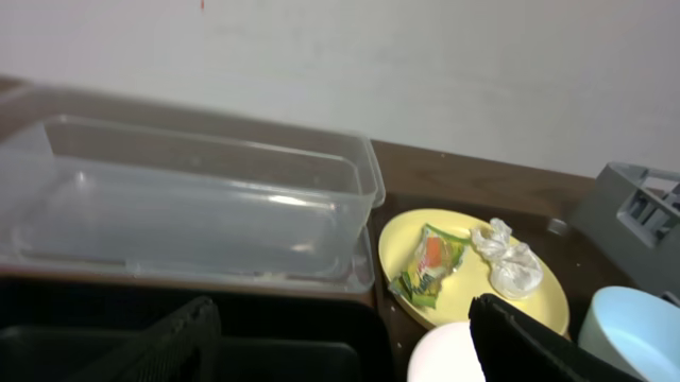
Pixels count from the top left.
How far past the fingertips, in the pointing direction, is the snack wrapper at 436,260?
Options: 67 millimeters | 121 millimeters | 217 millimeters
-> 217 millimeters
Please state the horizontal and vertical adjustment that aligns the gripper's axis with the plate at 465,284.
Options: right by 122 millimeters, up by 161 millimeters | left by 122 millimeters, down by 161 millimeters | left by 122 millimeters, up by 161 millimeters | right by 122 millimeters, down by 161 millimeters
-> right by 122 millimeters, down by 161 millimeters
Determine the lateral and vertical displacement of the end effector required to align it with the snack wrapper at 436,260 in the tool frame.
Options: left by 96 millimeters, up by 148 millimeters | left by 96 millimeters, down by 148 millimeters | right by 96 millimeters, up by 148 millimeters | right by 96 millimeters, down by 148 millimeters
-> right by 96 millimeters, down by 148 millimeters
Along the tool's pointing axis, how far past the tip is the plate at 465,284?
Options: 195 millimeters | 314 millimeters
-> 195 millimeters
